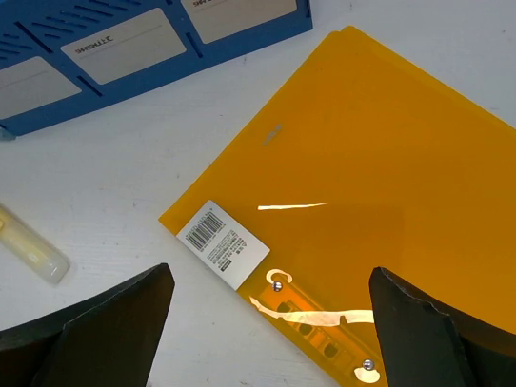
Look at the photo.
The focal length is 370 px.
[request] After turning this image 90 degrees to the right, is the folder at column 368, row 166 in the bottom or top half?
[reply] Bottom
[request] If this photo were flipped horizontally, left to right, would the highlighter at column 20, row 240 be on the right or left side of the folder at column 368, row 166?
[reply] Right
[request] With y measured upward from the image's bottom edge, is the y of the folder at column 368, row 166 greater than the y of the barcode label at column 210, row 225?
[reply] Yes
[request] Sliding a ruler held flat across the picture from its bottom edge upward, which of the folder at column 368, row 166 or the highlighter at column 20, row 240 does the ruler reach first?
[reply] The highlighter
[request] Scanning the image column by column from left to right, which do you reach first, the barcode label at column 210, row 225 or the highlighter at column 20, row 240?
[reply] The highlighter
